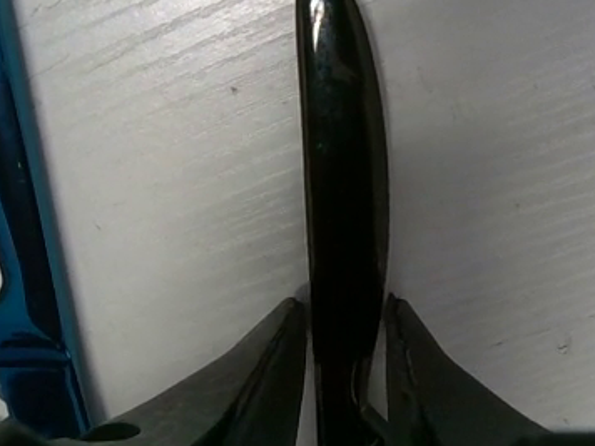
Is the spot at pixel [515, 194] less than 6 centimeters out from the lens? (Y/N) N.
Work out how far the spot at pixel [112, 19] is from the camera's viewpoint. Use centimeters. 13.5 centimeters.
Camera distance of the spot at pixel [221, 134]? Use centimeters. 13.9 centimeters.
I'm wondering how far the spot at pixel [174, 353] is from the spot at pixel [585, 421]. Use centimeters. 10.0 centimeters.
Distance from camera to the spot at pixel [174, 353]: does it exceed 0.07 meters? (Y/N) Y.
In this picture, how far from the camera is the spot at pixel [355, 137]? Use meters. 0.131 meters.
